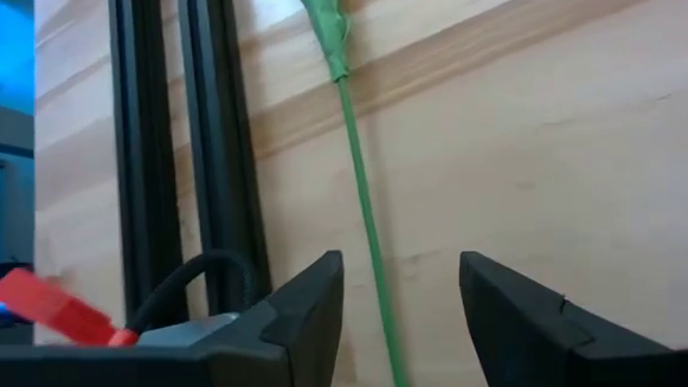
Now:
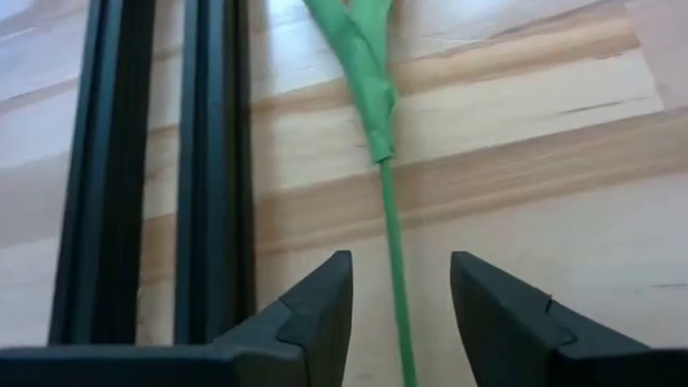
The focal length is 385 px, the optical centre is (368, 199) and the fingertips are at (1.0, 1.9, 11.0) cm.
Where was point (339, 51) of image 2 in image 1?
out of view
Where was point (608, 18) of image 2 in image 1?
out of view
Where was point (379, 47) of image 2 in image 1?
out of view
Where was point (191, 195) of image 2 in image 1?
[199, 129]
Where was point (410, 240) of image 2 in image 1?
[370, 125]
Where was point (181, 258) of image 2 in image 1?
[198, 178]
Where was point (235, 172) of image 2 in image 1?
[231, 99]
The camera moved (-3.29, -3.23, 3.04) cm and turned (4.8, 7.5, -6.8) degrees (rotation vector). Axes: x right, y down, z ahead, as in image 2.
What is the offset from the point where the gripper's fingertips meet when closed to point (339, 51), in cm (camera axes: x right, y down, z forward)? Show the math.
Same point in image 1: out of view, so can't triangulate
Estimated depth ≈ 15.1 cm
Right of the camera = (x - centre x) * depth / focal length = (339 - 368) * 15.1 / 385 = -1.1 cm
Down from the camera = (y - centre y) * depth / focal length = (51 - 199) * 15.1 / 385 = -5.8 cm
Offset = (right, down, depth) - fingertips = (-1.1, -5.8, 15.1) - (1.0, 1.9, 11.0) = (-2.1, -7.7, 4.1) cm
Between the fingers? no
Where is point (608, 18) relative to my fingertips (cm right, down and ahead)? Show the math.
Same point in image 1: out of view, so can't triangulate
Estimated depth ≈ 13.4 cm
Right of the camera ≈ 8.5 cm
Down from the camera ≈ -6.4 cm
Offset = (right, down, depth) - fingertips = (8.5, -6.4, 13.4) - (1.0, 1.9, 11.0) = (7.5, -8.3, 2.4) cm
Between the fingers? no
